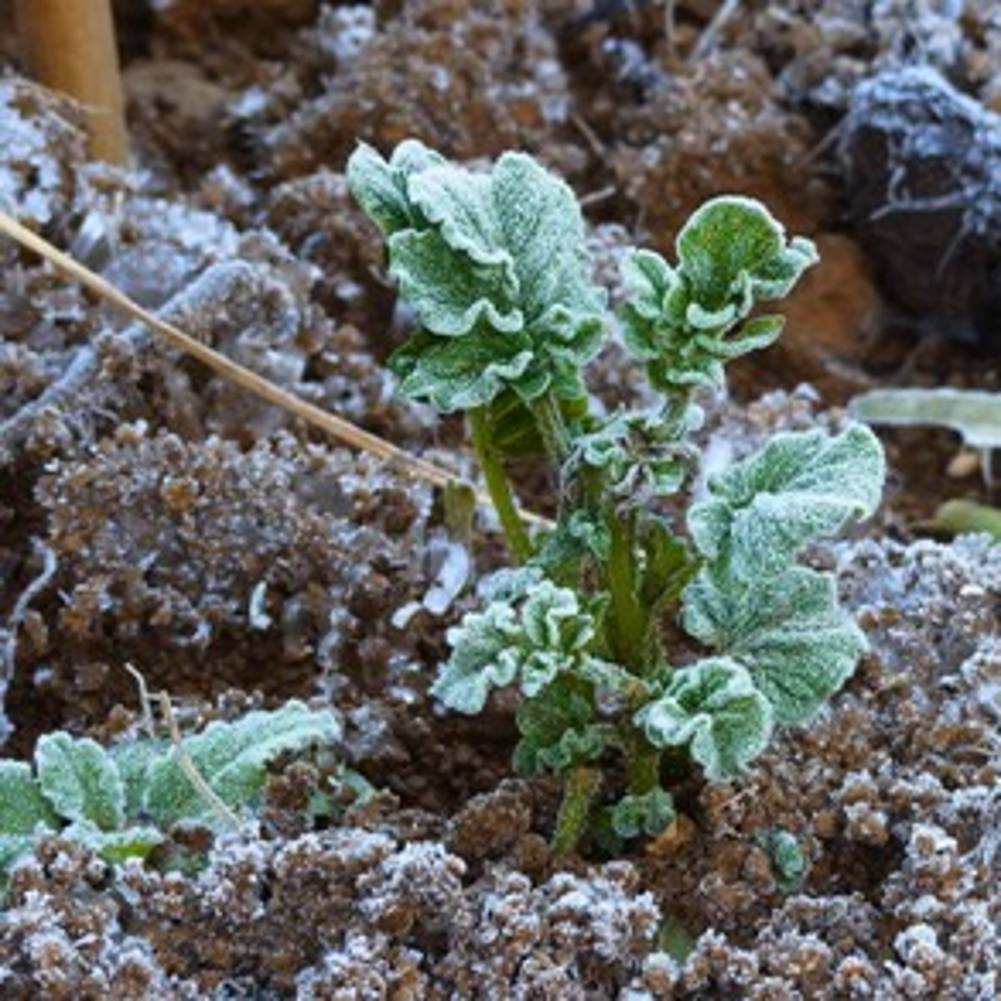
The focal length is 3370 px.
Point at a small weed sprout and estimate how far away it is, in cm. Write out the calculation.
Pixel: (623, 483)
Edges: (507, 155), (719, 777)
Size in pixels = √((719 − 507)² + (777 − 155)²) = 657 px
Actual size ≈ 10.5 cm
Depth = focal length × actual size ÷ size in pixels = 3370 × 10.5 ÷ 657 = 53.9 cm
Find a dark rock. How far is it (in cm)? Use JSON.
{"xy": [971, 220], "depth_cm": 72.7}
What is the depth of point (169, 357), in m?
0.629
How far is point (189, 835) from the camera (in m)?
0.545
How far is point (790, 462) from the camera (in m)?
0.538
